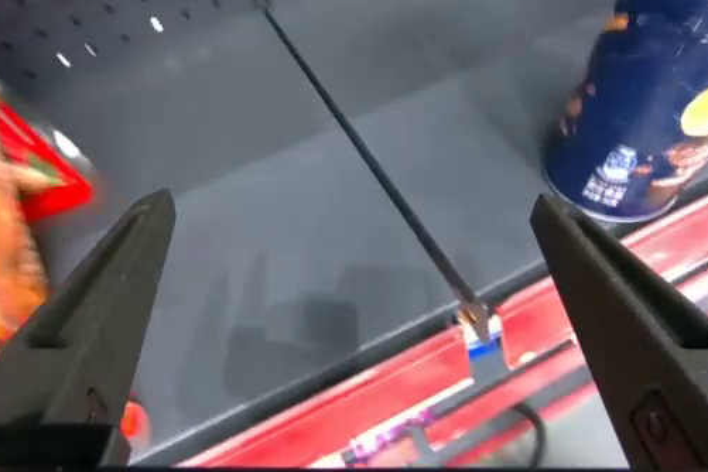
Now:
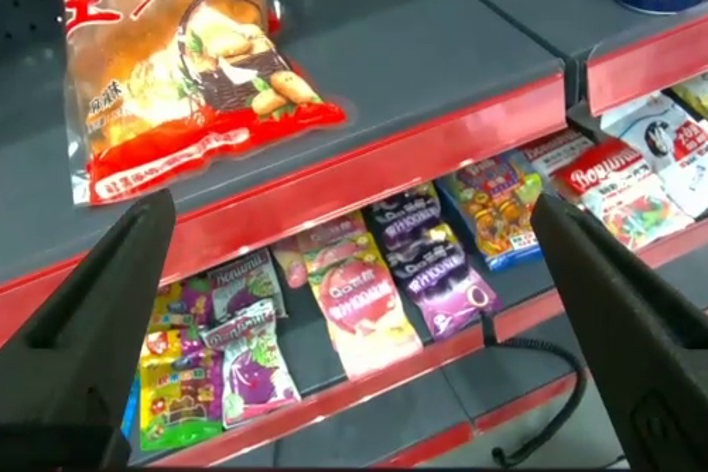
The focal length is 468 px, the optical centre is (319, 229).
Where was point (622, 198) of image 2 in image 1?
hidden
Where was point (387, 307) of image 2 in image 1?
hidden
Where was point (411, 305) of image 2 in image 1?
hidden
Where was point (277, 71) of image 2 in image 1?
hidden
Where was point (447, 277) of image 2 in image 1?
hidden
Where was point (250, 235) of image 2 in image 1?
out of view
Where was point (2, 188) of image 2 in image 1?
out of view
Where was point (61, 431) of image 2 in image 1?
on the gripper
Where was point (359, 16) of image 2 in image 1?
[204, 181]
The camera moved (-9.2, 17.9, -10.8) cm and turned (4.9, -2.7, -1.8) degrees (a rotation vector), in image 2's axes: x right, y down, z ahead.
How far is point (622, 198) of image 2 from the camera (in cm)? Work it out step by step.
In image 1: hidden, so can't triangulate
Depth by eye ≈ 70.8 cm
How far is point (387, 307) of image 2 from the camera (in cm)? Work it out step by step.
In image 1: hidden, so can't triangulate
Depth by eye ≈ 66.6 cm
